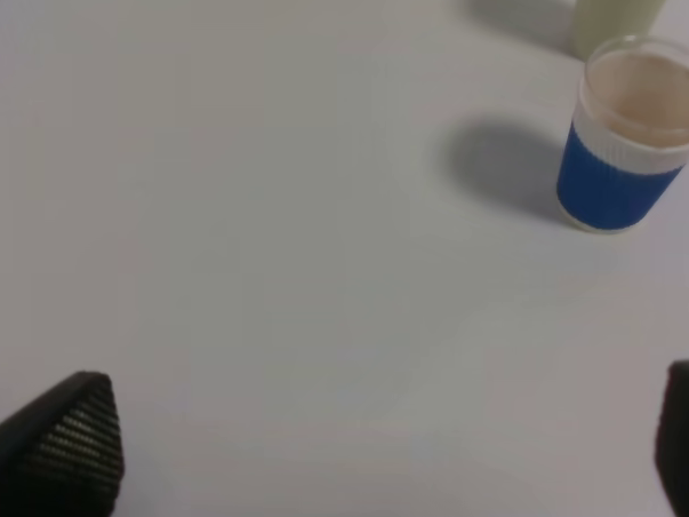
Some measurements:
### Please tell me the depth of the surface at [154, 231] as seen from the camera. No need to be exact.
15 inches

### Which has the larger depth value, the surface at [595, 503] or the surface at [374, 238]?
the surface at [374, 238]

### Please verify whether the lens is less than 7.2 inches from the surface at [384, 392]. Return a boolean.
false

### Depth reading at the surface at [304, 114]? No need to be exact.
18 inches

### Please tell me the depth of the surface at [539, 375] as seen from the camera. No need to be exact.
13 inches

